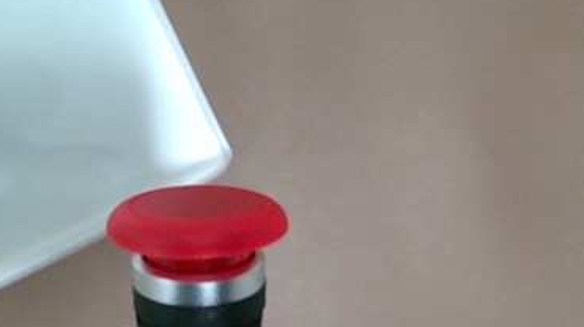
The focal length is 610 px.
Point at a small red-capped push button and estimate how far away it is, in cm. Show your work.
Pixel: (191, 231)
Opposite edges: (107, 233), (284, 233)
Apparent size = 284 − 107 = 177 px
Real size ≈ 3.6 cm
Distance = focal length × real size ÷ apparent size = 610 × 3.6 ÷ 177 = 12.4 cm
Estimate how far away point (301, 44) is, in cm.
42.2
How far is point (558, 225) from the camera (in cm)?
45.2
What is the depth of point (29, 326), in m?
0.416
